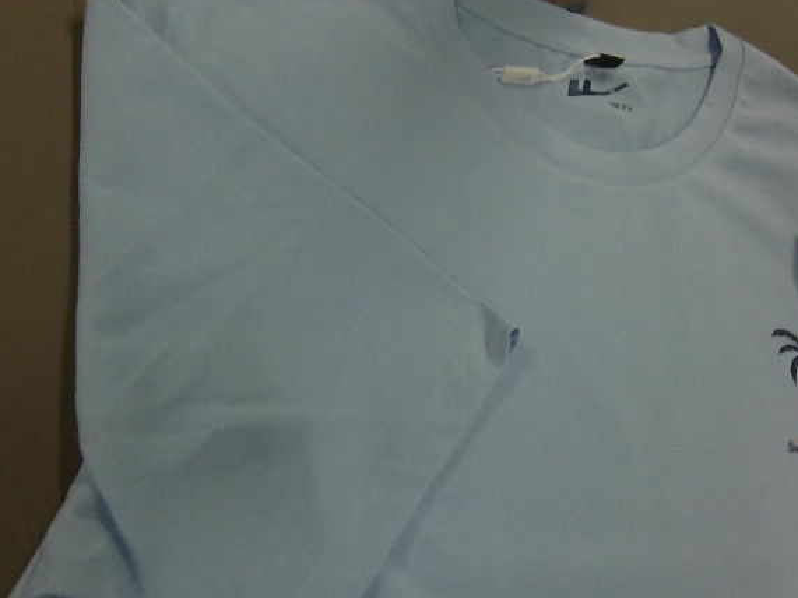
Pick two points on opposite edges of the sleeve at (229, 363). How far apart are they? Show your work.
True span ≈ 16.5 cm
Edges: (76, 336), (478, 409)
Span in the image = sqrt((478 - 76)^2 + (409 - 336)^2) = 409 px
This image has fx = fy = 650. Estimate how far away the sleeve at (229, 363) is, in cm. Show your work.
Distance from the camera = focal length * true span / span in the image = 650 * 16.5 / 409 = 26.2 cm
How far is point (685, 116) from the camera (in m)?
0.363
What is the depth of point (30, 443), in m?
0.232
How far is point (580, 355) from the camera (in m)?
0.310
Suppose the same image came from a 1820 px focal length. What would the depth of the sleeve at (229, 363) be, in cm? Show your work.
Distance from the camera = focal length * true span / span in the image = 1820 * 16.5 / 409 = 73.4 cm
